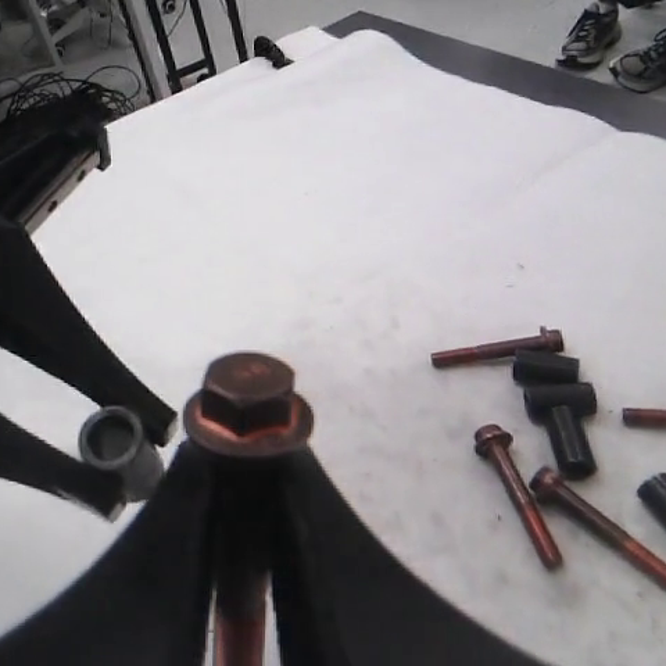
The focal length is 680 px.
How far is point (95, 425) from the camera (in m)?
0.18
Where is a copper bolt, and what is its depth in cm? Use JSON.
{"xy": [491, 440], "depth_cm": 36.0}
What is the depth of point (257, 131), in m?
0.68
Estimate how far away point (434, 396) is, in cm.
40.4
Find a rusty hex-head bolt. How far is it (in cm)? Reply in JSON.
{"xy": [244, 412], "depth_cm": 9.9}
